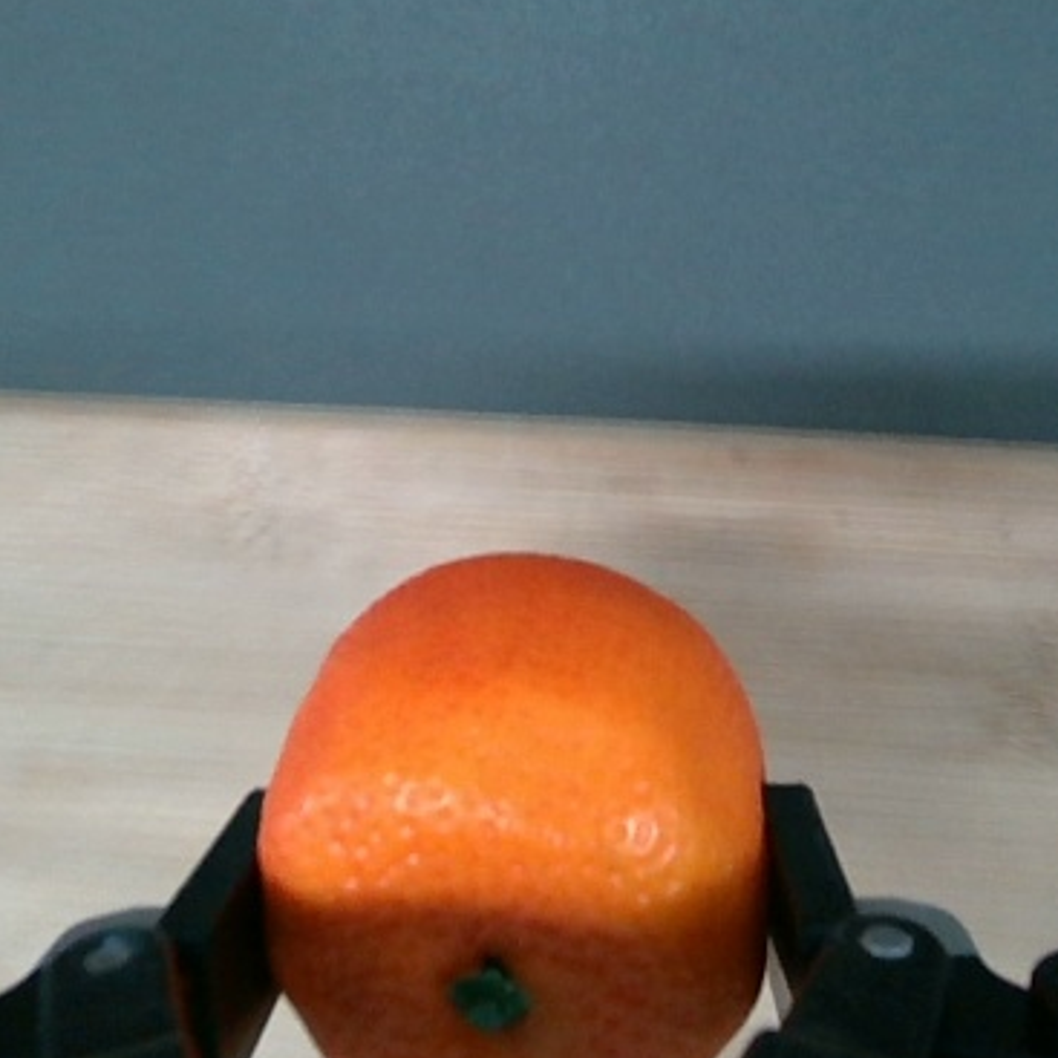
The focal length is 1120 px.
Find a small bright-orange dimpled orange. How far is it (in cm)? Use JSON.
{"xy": [514, 840], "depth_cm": 11.8}
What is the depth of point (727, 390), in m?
0.26
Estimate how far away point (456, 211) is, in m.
0.25
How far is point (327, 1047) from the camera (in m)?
0.13
